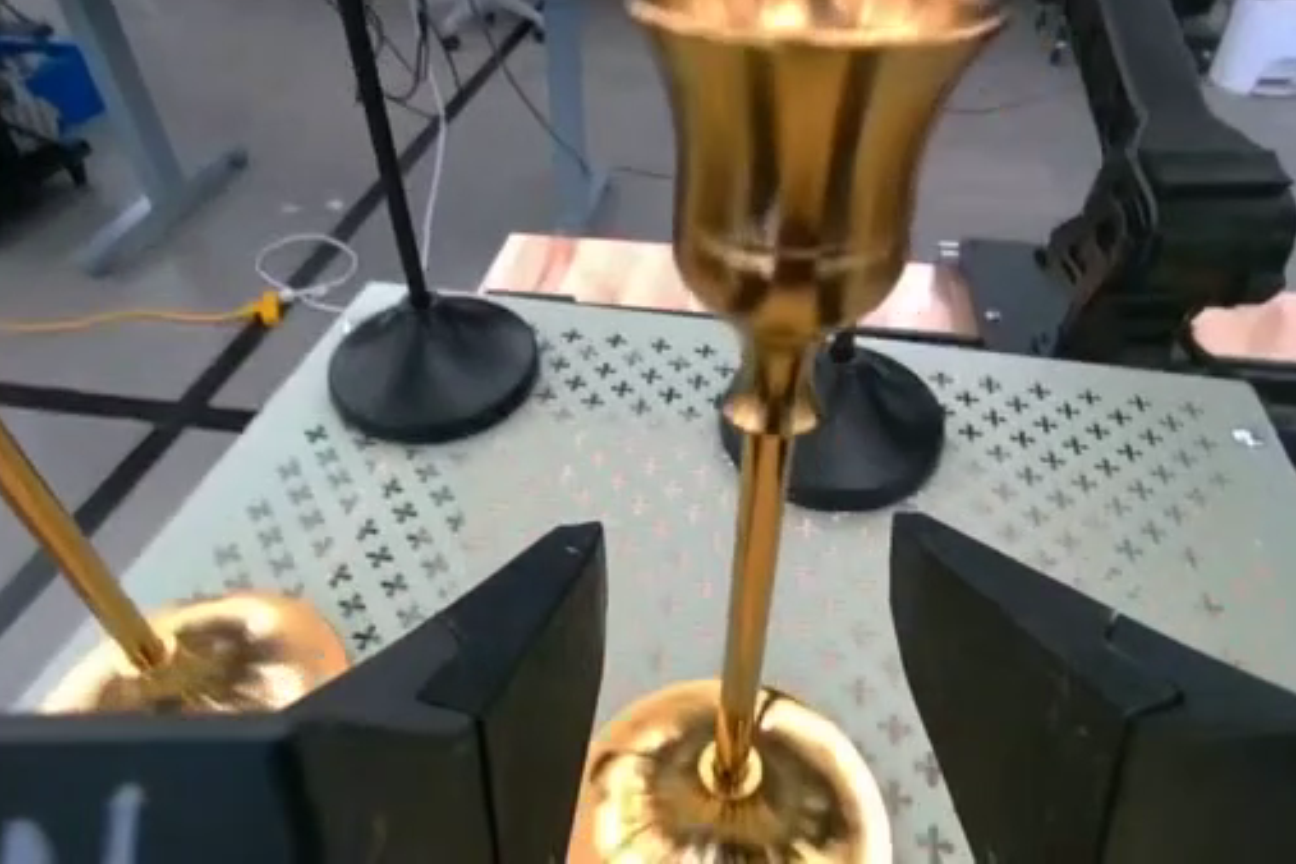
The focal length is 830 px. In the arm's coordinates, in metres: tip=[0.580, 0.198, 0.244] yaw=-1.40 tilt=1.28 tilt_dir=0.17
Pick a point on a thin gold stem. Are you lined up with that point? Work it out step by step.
Thin gold stem: pixel (34, 507)
Spot straight below the gripper: (755, 555)
Gap right in the picture ≈ -0.117 m
Gap up in the picture ≈ 0.023 m
Picture right, in the arm's axes = (cos(yaw), sin(yaw)) = (cos(-1.40), sin(-1.40)) = (0.170, -0.985)
Picture up, in the arm's axes = (-sin(yaw), cos(yaw)) = (0.985, 0.170)
Move = gap right · picture right + gap up · picture up = -0.117 · (0.170, -0.985) + 0.023 · (0.985, 0.170) = (0.003, 0.119) m
Target = tip + move = (0.580, 0.198) + (0.003, 0.119) = (0.583, 0.317) m
Length of the move = √(0.003² + 0.119²) = 0.119 m
Lined up (within 0.02 m)? 0.119 ≥ 0.02, so no
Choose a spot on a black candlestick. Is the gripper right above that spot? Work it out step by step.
Black candlestick: pixel (867, 456)
Spot straight below the gripper: (755, 555)
Gap right in the picture ≈ 0.043 m
Gap up in the picture ≈ 0.105 m
Picture right, in the arm's axes = (cos(yaw), sin(yaw)) = (cos(-1.40), sin(-1.40)) = (0.170, -0.985)
Picture up, in the arm's axes = (-sin(yaw), cos(yaw)) = (0.985, 0.170)
Move = gap right · picture right + gap up · picture up = 0.043 · (0.170, -0.985) + 0.105 · (0.985, 0.170) = (0.111, -0.025) m
Target = tip + move = (0.580, 0.198) + (0.111, -0.025) = (0.691, 0.173) m
Length of the move = √(0.111² + (-0.025)²) = 0.114 m
Lined up (within 0.02 m)? 0.114 ≥ 0.02, so no
